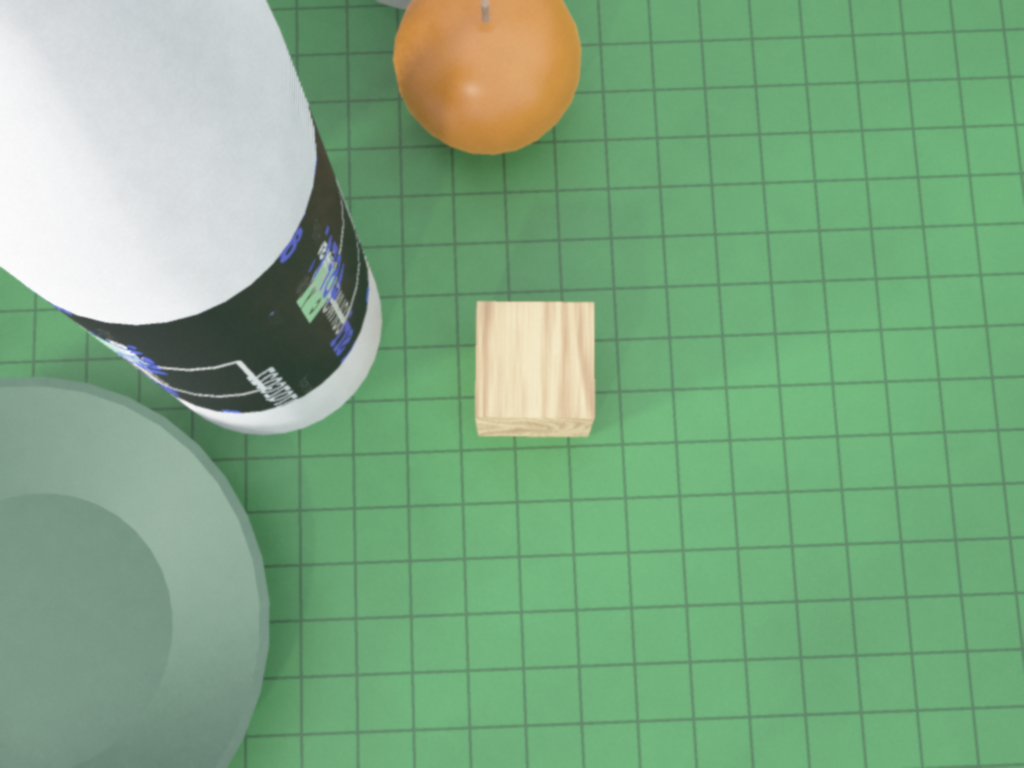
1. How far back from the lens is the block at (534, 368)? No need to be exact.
404 mm
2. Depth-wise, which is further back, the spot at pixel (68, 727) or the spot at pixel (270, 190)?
The spot at pixel (68, 727)
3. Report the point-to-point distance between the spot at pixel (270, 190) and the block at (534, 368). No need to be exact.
153 mm
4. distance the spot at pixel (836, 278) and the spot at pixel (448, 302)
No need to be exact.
130 mm
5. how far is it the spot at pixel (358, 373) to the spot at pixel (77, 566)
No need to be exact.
108 mm
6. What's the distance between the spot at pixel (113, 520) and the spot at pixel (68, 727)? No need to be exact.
65 mm
